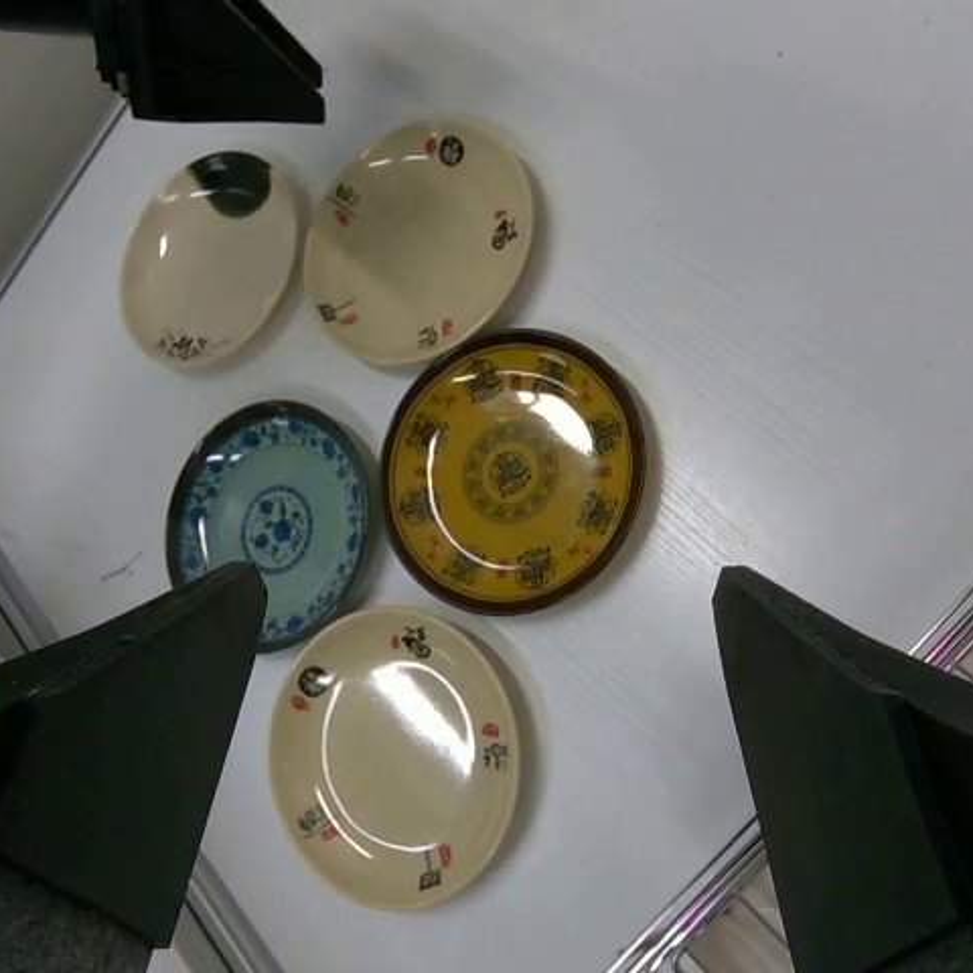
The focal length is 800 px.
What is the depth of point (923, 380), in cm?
35.5
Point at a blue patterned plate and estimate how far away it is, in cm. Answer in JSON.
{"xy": [270, 491], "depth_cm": 48.5}
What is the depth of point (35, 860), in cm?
8.1
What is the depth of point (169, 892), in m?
0.111
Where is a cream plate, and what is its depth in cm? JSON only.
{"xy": [211, 244], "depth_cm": 54.3}
